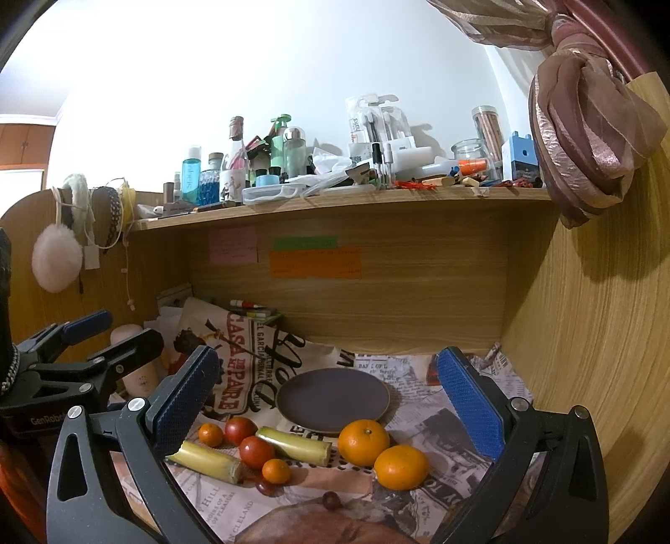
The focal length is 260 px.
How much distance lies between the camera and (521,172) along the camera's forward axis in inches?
10.82

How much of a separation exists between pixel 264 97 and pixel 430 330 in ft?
2.234

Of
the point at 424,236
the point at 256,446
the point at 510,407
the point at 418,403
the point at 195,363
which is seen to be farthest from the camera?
the point at 424,236

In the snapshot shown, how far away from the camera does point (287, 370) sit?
1.688ft

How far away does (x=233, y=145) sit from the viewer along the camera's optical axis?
378mm

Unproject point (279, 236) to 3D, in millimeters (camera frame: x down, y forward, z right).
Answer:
(-90, 563, -107)

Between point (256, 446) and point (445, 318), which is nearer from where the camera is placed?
point (256, 446)

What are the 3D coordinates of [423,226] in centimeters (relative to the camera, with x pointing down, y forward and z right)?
(-10.0, 47.8, 18.7)

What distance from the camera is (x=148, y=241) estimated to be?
0.494 metres

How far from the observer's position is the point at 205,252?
62.1 centimetres

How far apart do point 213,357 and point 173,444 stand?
0.043 metres

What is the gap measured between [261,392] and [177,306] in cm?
32.9

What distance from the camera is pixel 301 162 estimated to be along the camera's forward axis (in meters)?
0.421

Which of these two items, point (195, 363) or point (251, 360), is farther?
point (251, 360)

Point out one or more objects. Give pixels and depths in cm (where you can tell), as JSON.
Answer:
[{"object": "tied curtain", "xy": [586, 138]}, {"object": "dark round plate", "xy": [333, 399], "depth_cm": 42.6}]

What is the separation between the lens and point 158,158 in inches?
25.07

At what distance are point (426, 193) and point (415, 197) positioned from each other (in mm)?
15

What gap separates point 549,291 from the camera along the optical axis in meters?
0.273
